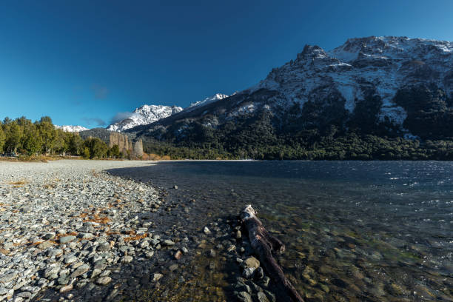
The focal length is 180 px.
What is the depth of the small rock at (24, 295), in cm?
471.1
